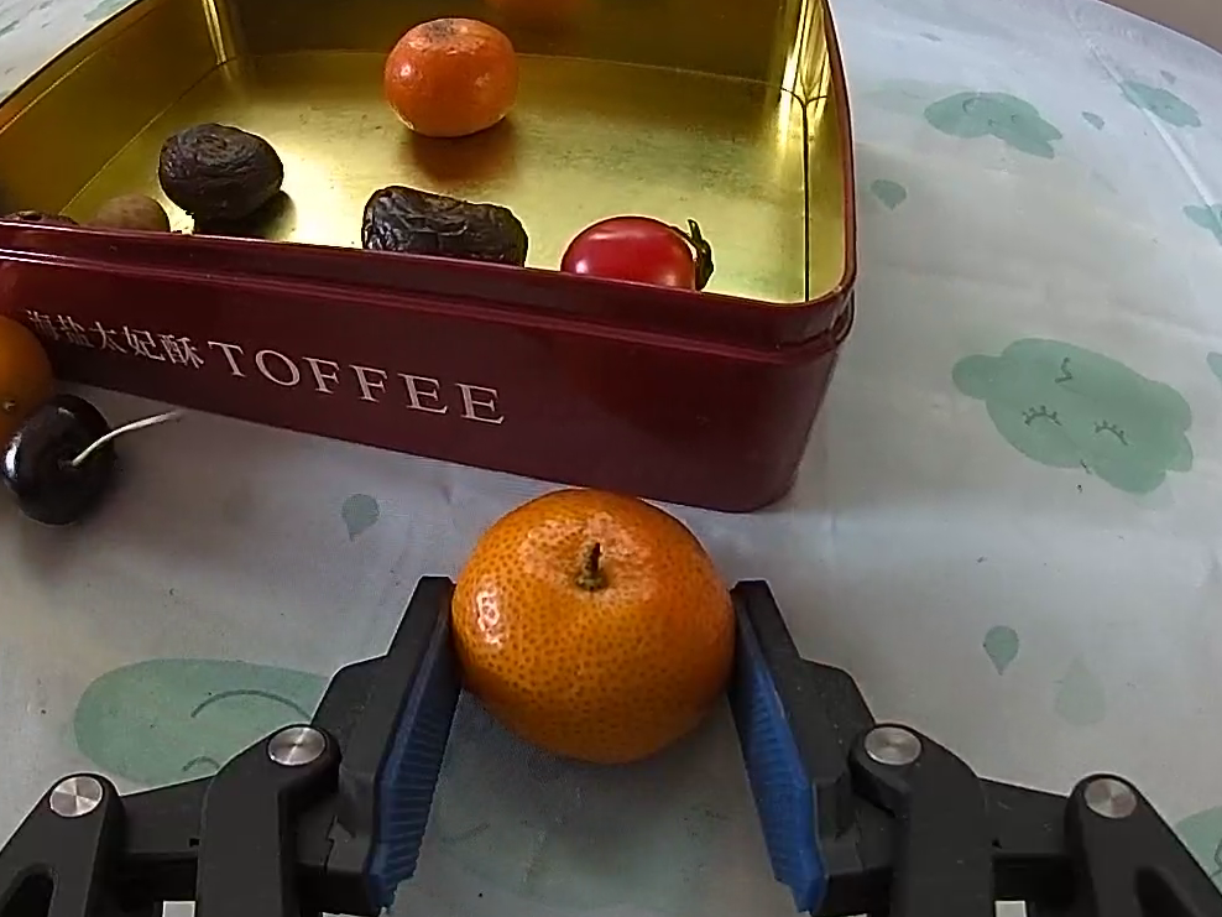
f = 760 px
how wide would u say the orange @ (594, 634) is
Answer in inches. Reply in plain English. The span of the orange @ (594, 634) from edge to edge is 1.6 in.
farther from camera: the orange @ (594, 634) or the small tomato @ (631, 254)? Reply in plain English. From the camera's viewpoint, the farther of the orange @ (594, 634) and the small tomato @ (631, 254) is the small tomato.
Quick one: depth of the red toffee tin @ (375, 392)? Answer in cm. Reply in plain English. Measured from the camera, the red toffee tin @ (375, 392) is 13.8 cm away.
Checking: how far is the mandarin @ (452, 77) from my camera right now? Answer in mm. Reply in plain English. Looking through the camera, the mandarin @ (452, 77) is about 202 mm away.
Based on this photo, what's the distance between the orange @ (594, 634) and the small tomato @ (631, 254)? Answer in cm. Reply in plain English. Going straight from the orange @ (594, 634) to the small tomato @ (631, 254) covers 8.4 cm.
